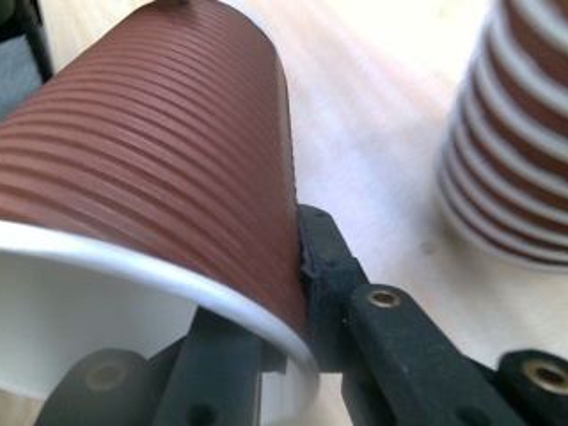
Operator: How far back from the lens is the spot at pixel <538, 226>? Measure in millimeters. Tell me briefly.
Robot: The spot at pixel <538, 226> sits 143 mm from the camera.
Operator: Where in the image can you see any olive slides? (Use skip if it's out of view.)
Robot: skip
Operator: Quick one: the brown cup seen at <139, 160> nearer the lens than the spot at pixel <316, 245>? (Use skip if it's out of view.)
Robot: Yes
